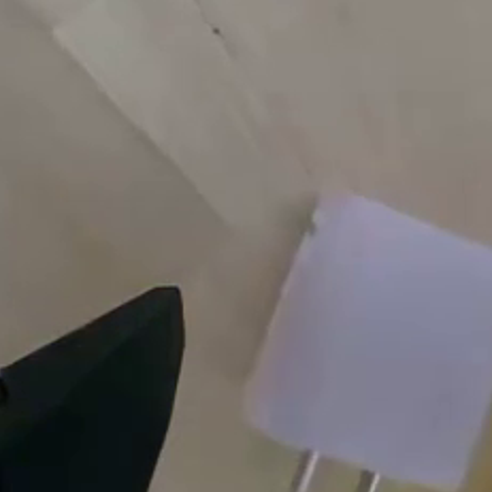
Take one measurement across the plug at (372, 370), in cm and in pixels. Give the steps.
Real size ≈ 5.2 cm
Edges: (267, 332), (489, 414)
Size in pixels = √((489 - 267)² + (414 - 332)²) = 237 px
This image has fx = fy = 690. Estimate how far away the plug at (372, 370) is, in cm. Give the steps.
Distance from the camera = focal length × real size / size in pixels = 690 × 5.2 / 237 = 15.1 cm
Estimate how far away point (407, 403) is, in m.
0.147
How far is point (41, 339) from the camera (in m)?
0.131
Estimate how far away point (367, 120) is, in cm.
14.4
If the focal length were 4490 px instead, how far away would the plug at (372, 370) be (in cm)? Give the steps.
Distance from the camera = focal length × real size / size in pixels = 4490 × 5.2 / 237 = 98.5 cm
